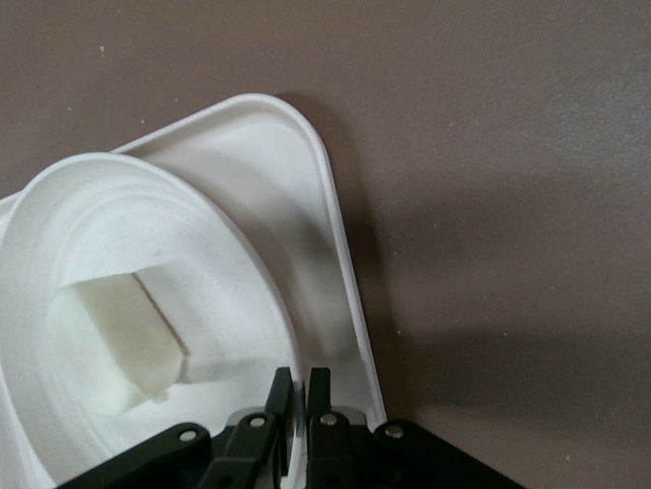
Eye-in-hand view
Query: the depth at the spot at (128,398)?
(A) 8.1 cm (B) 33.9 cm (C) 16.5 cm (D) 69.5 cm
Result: C
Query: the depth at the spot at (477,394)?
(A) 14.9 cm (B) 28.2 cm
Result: A
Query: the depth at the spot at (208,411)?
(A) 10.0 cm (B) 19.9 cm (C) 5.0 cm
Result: B
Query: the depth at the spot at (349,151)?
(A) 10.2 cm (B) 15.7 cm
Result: B
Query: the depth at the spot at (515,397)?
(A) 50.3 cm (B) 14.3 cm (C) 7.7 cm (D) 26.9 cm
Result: B
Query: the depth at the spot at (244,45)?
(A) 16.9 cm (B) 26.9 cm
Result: A
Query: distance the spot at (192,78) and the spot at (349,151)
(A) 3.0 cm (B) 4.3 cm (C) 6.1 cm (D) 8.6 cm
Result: D
